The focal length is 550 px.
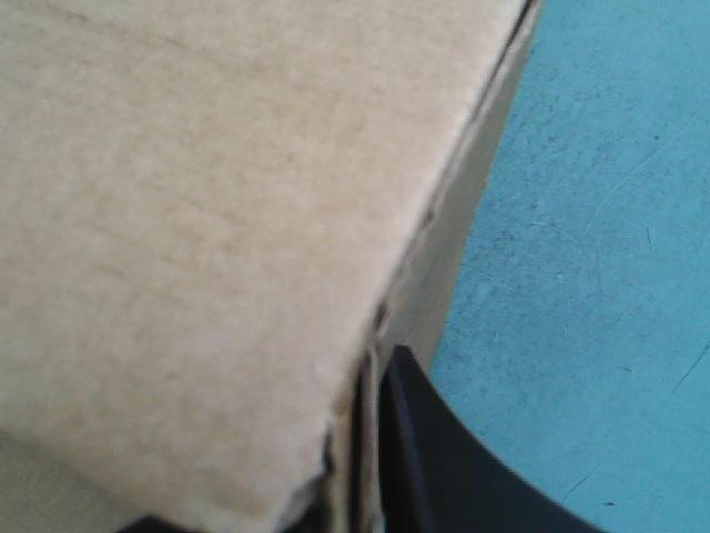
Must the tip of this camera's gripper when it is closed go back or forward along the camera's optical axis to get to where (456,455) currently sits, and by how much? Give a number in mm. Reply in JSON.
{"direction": "back", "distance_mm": 45}

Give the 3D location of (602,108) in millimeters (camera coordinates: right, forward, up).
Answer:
(131, 291, 70)

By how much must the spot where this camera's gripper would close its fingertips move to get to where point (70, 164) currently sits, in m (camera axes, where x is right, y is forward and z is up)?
(-0.081, 0.032, 0.053)

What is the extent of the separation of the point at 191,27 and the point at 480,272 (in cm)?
16.9

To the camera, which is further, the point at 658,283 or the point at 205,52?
the point at 658,283

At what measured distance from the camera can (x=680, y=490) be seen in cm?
22.8

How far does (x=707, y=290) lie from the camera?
0.255 metres

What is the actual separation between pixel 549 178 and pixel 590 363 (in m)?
0.093

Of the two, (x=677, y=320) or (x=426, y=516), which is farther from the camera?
(x=677, y=320)

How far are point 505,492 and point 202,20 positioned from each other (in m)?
0.161

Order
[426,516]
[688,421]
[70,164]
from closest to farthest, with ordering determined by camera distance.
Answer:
[426,516] < [70,164] < [688,421]

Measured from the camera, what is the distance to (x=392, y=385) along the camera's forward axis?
99mm

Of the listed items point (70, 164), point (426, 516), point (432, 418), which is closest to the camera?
point (426, 516)

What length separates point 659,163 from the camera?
10.93 inches

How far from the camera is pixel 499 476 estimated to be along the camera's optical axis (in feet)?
0.238

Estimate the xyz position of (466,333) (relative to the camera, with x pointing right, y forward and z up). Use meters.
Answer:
(0.053, 0.259, -0.044)

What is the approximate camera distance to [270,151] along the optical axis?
0.156 metres

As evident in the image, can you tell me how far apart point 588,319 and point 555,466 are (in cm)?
6.7

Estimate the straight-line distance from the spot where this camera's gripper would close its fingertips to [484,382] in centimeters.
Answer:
14.4

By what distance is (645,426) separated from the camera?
0.238 meters

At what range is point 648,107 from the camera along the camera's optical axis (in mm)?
288

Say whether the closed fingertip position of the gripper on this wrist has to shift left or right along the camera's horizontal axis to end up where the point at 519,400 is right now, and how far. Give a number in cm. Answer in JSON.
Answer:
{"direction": "right", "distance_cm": 7.3}

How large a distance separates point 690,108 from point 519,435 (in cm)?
19.0

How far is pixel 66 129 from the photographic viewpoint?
0.159 m

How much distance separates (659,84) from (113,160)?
27.3cm

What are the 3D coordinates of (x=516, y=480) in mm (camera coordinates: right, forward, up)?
(21, 72, -31)
